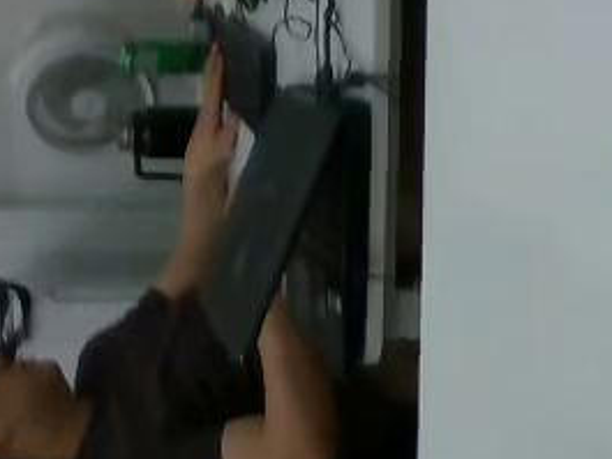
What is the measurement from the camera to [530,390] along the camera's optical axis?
25.03 inches

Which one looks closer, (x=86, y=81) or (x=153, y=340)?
(x=153, y=340)

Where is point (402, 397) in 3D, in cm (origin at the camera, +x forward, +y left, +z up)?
(180.7, -12.5, -21.9)

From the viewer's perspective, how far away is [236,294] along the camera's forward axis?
1.328 m

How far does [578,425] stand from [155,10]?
224.0 cm

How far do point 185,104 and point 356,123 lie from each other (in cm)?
105.5

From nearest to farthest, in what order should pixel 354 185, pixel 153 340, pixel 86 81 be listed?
pixel 354 185 → pixel 153 340 → pixel 86 81

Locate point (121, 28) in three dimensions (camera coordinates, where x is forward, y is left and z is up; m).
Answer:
(2.685, 0.341, 0.371)

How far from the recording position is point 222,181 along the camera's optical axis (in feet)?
6.479

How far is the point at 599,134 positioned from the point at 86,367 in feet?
5.316

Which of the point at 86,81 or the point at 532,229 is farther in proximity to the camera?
the point at 86,81

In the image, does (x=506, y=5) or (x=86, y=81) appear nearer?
(x=506, y=5)

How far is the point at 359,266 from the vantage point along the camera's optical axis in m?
1.236

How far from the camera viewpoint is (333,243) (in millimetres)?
1276

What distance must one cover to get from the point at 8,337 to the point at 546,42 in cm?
225.3

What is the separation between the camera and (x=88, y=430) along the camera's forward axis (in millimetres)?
1971

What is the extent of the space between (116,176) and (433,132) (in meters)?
2.040

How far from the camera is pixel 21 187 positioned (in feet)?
9.067

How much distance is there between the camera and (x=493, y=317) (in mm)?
686

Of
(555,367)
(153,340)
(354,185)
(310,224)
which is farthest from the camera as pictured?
(153,340)

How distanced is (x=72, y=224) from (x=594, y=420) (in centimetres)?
231.0

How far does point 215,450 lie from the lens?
1.868 m

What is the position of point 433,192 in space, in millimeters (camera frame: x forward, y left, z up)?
(789, -71, 21)
